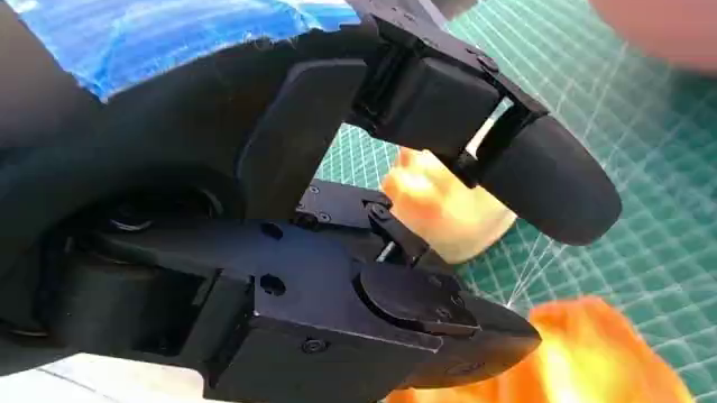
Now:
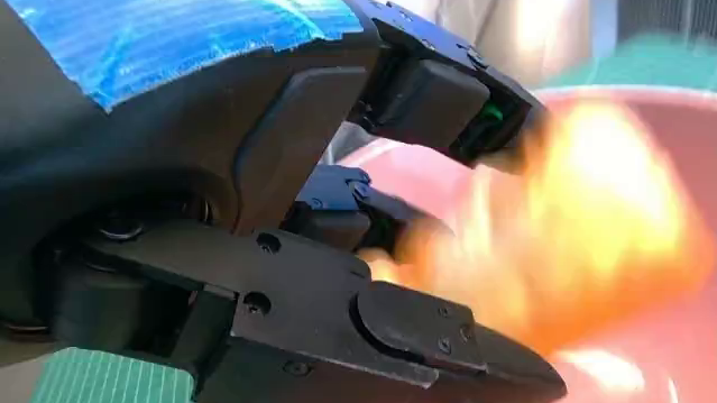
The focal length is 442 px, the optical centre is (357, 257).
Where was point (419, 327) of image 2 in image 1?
on the gripper
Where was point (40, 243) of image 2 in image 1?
on the gripper
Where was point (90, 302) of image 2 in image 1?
on the gripper
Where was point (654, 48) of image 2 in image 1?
out of view
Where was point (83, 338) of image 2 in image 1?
on the gripper
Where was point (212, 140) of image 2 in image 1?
on the gripper
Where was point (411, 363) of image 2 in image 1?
on the gripper
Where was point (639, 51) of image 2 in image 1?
out of view
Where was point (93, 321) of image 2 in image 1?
on the gripper
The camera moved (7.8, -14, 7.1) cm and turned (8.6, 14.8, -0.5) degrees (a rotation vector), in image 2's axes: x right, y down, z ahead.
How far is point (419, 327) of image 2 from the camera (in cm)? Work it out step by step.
In image 1: it moves with the camera, so can't triangulate
Depth ≈ 7.6 cm
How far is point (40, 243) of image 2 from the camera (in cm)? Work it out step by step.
In image 1: it moves with the camera, so can't triangulate
Depth ≈ 5.4 cm
